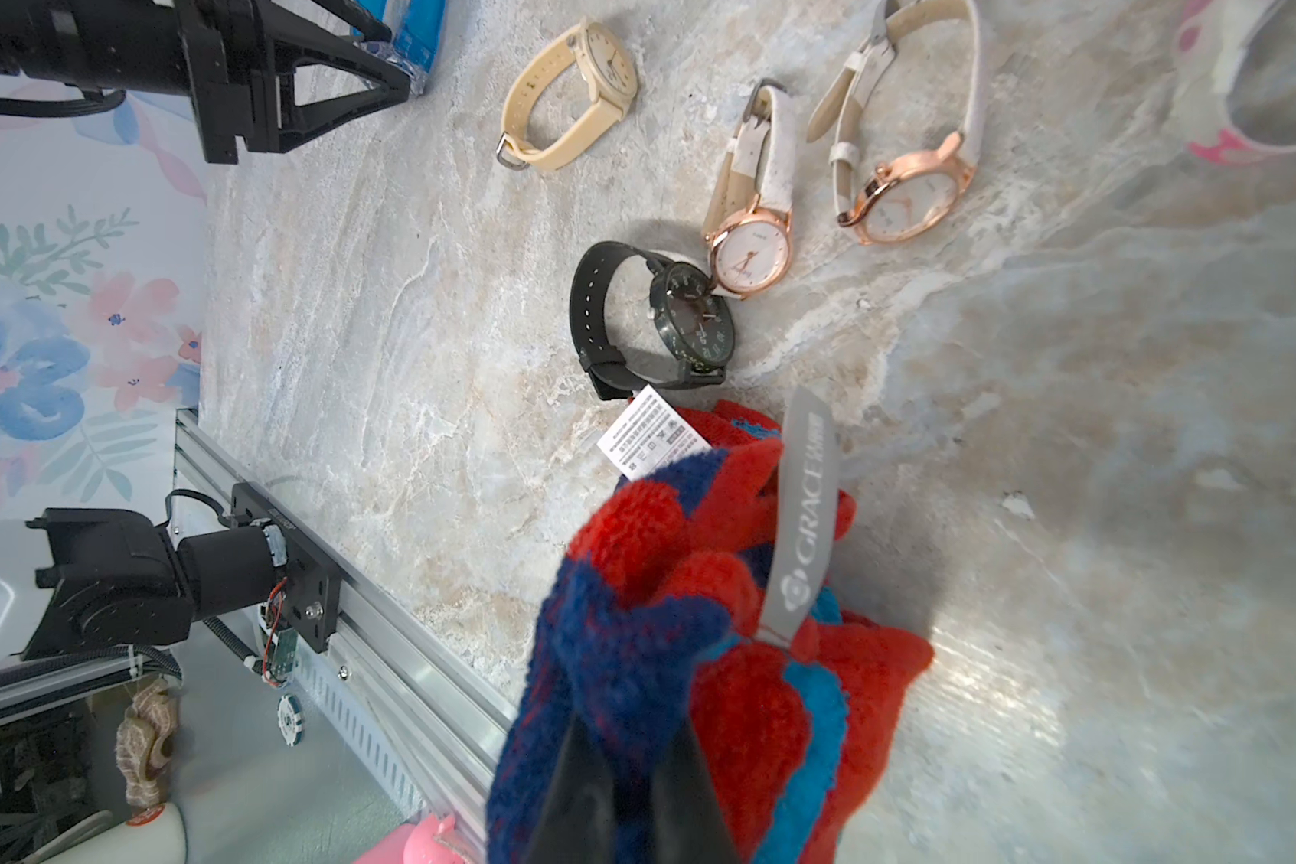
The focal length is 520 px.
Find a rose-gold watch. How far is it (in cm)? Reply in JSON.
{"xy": [916, 186], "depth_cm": 15.3}
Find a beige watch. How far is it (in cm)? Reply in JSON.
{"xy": [589, 46], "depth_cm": 21.1}
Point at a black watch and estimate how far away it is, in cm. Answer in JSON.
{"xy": [687, 311], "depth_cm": 18.8}
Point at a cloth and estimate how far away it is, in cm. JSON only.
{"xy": [645, 651], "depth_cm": 7.2}
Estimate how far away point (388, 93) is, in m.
0.293
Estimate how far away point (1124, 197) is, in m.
0.140
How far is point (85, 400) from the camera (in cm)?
55.4
